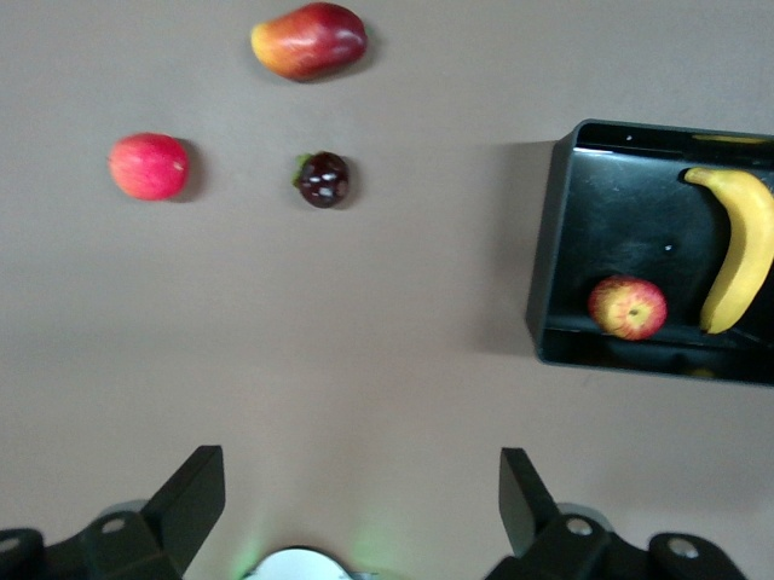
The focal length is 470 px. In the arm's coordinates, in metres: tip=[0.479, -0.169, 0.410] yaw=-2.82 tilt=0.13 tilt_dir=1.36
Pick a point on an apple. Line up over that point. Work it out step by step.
Apple: at (627, 305)
Spot straight below the gripper: (405, 276)
Offset right in the image ≈ 0.239 m
Offset up in the image ≈ -0.021 m
Image right, in the arm's axes = (cos(yaw), sin(yaw)) = (cos(-2.82), sin(-2.82)) = (-0.949, -0.316)
Image up, in the arm's axes = (-sin(yaw), cos(yaw)) = (0.316, -0.949)
Move = offset right · image right + offset up · image up = 0.239 · (-0.949, -0.316) + (-0.021) · (0.316, -0.949) = (-0.233, -0.056) m
Target = tip + move = (0.479, -0.169) + (-0.233, -0.056) = (0.246, -0.225) m
Length of the move = √((-0.233)² + (-0.056)²) = 0.240 m
Lined up before moving (within 0.02 m)? 0.240 ≥ 0.02, so no
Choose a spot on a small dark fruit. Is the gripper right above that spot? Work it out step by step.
Small dark fruit: at (321, 180)
Spot straight below the gripper: (405, 276)
Offset right in the image ≈ -0.088 m
Offset up in the image ≈ 0.115 m
Image right, in the arm's axes = (cos(yaw), sin(yaw)) = (cos(-2.82), sin(-2.82)) = (-0.949, -0.316)
Image up, in the arm's axes = (-sin(yaw), cos(yaw)) = (0.316, -0.949)
Move = offset right · image right + offset up · image up = -0.088 · (-0.949, -0.316) + 0.115 · (0.316, -0.949) = (0.120, -0.081) m
Target = tip + move = (0.479, -0.169) + (0.120, -0.081) = (0.599, -0.250) m
Length of the move = √(0.120² + (-0.081)²) = 0.145 m
Lined up (within 0.02 m)? 0.145 ≥ 0.02, so no
